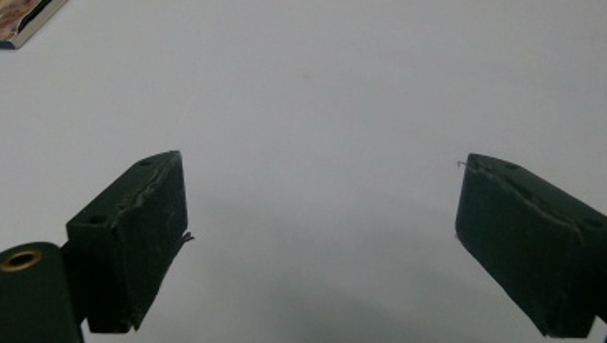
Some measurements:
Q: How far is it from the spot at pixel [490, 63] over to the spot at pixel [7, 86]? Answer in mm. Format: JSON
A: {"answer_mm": 289}
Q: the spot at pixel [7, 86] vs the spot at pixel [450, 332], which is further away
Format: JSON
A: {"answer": "spot at pixel [7, 86]"}
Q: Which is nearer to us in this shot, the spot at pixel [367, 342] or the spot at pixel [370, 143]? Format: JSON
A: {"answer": "spot at pixel [367, 342]"}
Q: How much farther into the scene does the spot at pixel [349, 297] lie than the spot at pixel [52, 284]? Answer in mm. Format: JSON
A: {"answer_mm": 74}
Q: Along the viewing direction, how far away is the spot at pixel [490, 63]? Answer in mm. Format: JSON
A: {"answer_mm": 211}
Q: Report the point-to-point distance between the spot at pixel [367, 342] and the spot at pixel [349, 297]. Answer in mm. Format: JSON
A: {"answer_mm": 16}
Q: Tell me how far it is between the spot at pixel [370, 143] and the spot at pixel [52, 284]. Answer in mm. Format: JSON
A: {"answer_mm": 143}
